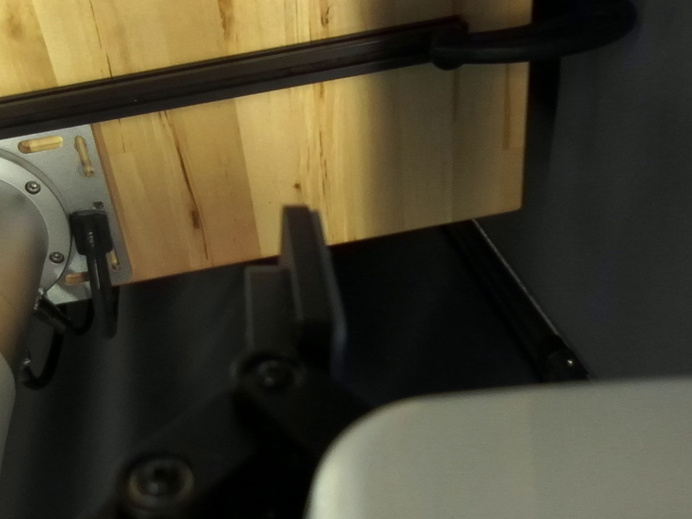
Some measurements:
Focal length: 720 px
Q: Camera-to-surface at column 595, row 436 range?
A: about 7.9 centimetres
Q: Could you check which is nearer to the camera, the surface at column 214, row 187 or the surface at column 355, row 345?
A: the surface at column 214, row 187
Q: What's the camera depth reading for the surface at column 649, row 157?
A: about 52.5 centimetres
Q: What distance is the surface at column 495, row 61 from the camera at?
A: about 42.6 centimetres
